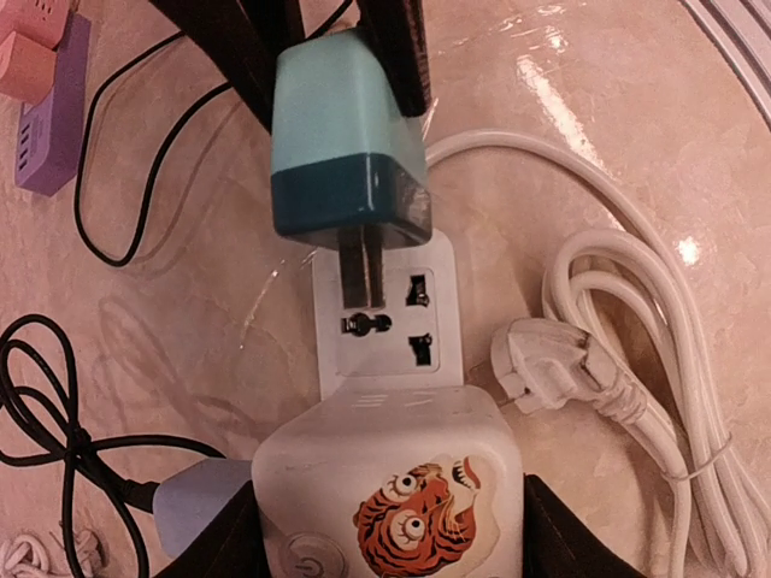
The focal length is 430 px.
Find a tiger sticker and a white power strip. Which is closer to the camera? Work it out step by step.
Tiger sticker: pixel (427, 524), depth ≈ 7.4 cm
White power strip: pixel (418, 352), depth ≈ 13.7 cm
Depths: 7.4 < 13.7
Closer to the camera: tiger sticker
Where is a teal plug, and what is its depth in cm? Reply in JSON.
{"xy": [349, 181], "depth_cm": 7.7}
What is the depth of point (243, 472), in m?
0.121
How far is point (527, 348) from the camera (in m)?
0.129
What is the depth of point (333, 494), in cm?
7.7
